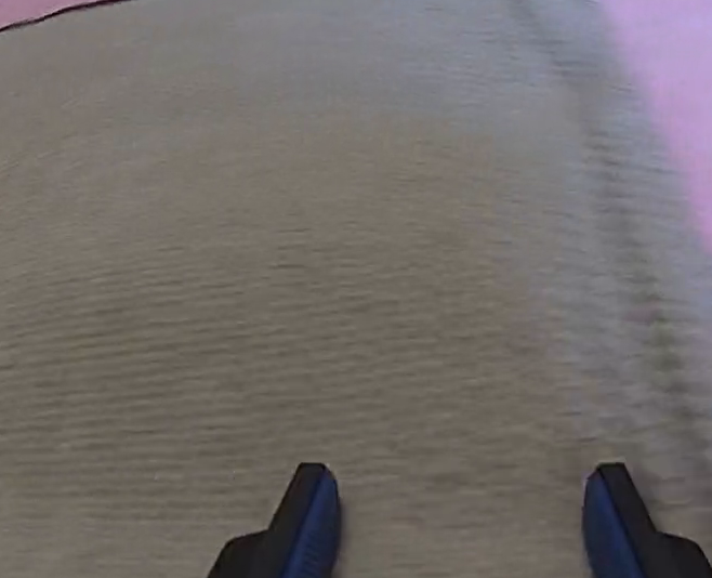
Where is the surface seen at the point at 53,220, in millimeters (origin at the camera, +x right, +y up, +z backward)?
(-95, 21, -192)

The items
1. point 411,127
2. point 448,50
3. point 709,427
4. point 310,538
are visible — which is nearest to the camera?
point 310,538

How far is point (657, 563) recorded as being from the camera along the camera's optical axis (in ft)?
0.260

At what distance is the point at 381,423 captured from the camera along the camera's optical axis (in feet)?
0.436

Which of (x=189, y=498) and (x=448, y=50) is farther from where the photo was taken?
(x=448, y=50)

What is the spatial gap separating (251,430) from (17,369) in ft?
0.229

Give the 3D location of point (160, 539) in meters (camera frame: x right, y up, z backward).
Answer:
(-0.040, -0.048, -0.121)

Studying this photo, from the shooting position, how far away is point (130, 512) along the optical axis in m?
0.126

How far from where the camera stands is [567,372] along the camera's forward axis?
0.440 ft

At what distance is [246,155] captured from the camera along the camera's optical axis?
196mm

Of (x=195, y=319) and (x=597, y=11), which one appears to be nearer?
(x=195, y=319)

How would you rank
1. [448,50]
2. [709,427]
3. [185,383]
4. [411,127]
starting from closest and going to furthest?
[709,427], [185,383], [411,127], [448,50]

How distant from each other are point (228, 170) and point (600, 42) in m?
0.143

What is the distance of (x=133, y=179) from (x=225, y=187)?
35 mm

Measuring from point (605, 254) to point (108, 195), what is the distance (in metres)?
0.145

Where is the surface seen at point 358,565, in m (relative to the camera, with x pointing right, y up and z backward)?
(-0.001, -0.049, -0.112)

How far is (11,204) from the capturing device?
0.204 metres

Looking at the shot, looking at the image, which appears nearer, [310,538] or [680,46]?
[310,538]

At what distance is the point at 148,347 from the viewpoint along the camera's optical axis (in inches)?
6.06

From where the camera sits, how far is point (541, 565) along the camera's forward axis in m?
0.106

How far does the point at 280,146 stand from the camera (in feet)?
0.645

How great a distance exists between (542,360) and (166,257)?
100 mm

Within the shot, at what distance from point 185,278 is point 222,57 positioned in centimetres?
11.1
